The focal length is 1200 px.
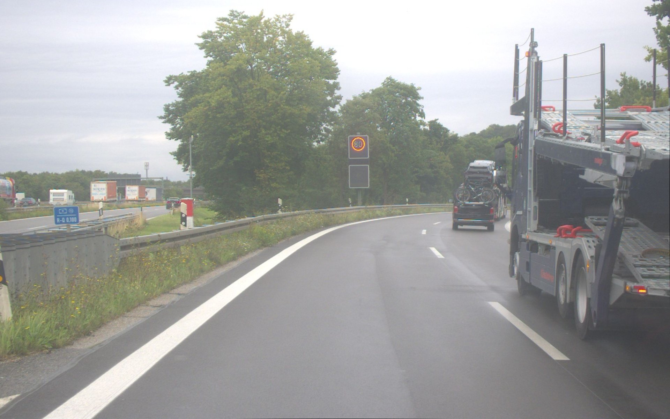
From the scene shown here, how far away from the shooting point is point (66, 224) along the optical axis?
2312cm

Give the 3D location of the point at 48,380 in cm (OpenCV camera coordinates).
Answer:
(-230, 141, 968)

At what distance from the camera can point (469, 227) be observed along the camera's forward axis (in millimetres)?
52476

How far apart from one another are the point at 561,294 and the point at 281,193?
38.0 m

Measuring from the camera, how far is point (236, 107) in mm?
49838

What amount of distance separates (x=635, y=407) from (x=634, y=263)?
5.81 feet

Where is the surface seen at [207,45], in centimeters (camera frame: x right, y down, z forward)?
(-560, -711, 5345)

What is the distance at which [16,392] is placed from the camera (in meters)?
8.94

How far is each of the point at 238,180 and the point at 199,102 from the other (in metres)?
8.62

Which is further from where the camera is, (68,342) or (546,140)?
(546,140)

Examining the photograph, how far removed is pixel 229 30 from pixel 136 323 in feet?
124

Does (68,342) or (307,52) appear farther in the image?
(307,52)

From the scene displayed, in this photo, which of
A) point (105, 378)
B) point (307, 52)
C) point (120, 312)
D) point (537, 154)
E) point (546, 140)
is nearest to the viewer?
point (105, 378)

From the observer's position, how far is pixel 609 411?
8622mm

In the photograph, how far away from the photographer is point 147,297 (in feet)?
51.4

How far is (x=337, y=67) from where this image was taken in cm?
5221

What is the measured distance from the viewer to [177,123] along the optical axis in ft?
196

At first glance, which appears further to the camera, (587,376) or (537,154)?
(537,154)

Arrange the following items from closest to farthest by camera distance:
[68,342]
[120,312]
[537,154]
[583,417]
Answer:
[583,417], [68,342], [120,312], [537,154]

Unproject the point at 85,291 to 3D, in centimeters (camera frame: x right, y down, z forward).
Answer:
(-288, 99, 1394)

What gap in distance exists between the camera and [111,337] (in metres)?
12.3

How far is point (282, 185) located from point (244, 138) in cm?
299

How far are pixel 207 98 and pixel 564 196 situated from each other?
1341 inches
